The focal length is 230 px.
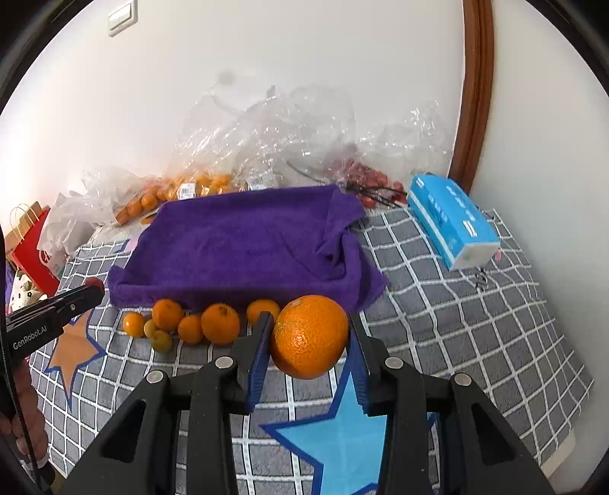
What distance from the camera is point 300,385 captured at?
0.661 feet

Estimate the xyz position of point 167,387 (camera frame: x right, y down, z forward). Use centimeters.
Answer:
(-4.8, 4.3, 6.0)

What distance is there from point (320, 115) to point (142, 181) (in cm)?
40.1

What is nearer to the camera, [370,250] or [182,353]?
[182,353]

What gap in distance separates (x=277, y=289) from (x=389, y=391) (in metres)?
0.188

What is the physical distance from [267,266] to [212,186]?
0.777 ft

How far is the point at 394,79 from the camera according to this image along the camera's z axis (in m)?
0.368

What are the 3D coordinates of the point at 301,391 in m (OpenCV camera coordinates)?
(-0.007, 0.125, 0.198)

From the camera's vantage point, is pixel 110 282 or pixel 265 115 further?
pixel 265 115

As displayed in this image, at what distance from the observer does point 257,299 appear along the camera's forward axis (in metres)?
0.248

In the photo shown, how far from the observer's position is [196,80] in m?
0.343

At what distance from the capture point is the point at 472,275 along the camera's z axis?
27.2 centimetres

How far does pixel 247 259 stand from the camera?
1.042ft

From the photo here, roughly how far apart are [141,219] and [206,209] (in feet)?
0.628

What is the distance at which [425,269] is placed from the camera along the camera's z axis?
280 mm

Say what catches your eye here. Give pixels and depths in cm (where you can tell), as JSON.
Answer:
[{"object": "red paper bag", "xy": [30, 251]}, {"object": "blue tissue pack", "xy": [452, 225], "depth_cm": 26.4}]

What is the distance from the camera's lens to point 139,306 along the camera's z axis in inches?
10.36

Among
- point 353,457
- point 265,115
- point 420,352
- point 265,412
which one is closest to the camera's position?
point 353,457
